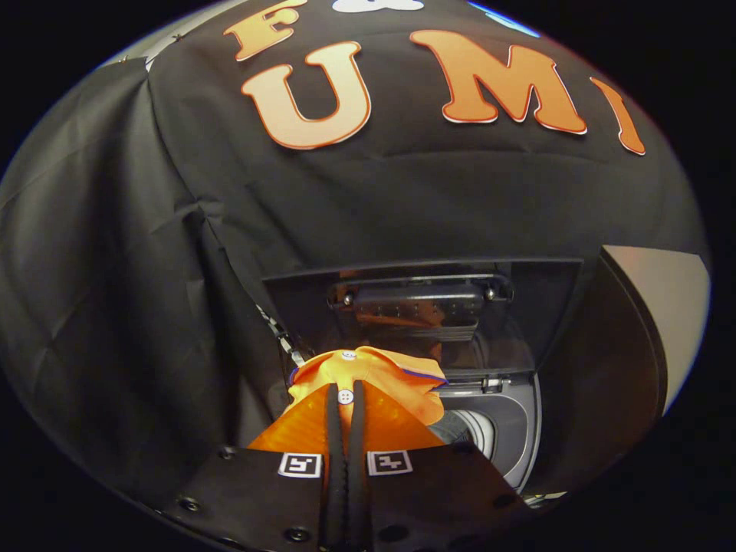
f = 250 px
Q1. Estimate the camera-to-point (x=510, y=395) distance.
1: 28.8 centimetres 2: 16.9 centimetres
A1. 1

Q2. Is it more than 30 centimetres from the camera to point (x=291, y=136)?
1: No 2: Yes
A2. 2

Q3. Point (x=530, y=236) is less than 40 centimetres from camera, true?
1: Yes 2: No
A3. 2

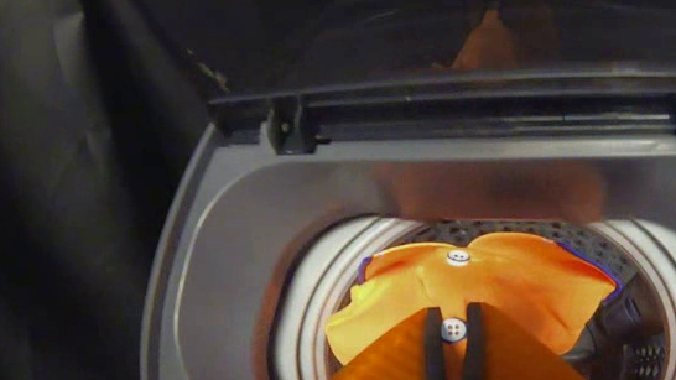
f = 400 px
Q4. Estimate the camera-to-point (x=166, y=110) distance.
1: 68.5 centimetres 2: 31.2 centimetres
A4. 1

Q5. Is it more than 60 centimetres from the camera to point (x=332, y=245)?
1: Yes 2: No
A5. 2

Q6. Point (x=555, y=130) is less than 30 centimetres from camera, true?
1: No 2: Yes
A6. 2

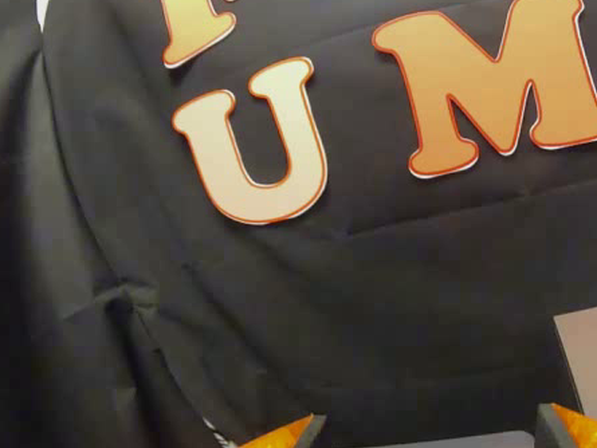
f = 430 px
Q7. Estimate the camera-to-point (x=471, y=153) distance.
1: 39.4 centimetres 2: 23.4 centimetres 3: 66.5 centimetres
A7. 3

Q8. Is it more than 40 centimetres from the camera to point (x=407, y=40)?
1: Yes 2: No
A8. 1

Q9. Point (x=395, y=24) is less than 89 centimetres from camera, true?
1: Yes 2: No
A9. 1

